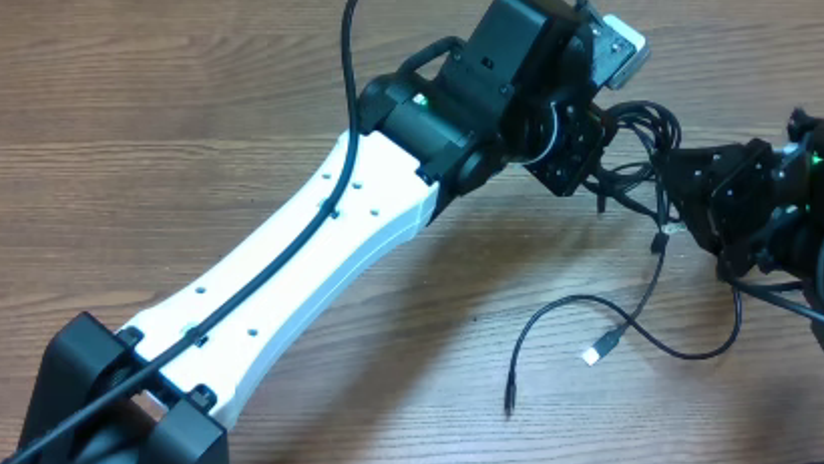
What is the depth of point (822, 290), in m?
0.59
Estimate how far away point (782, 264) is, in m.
0.67
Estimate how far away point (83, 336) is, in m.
0.42
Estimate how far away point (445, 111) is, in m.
0.54
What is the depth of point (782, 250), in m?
0.66
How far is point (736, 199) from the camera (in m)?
0.69
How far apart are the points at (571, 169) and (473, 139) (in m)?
0.16
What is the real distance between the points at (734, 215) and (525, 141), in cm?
17.9
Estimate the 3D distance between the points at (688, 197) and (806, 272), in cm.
10.2
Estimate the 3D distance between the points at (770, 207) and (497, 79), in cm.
24.2
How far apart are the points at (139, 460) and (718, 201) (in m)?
0.44
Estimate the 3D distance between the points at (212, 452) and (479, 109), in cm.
26.5
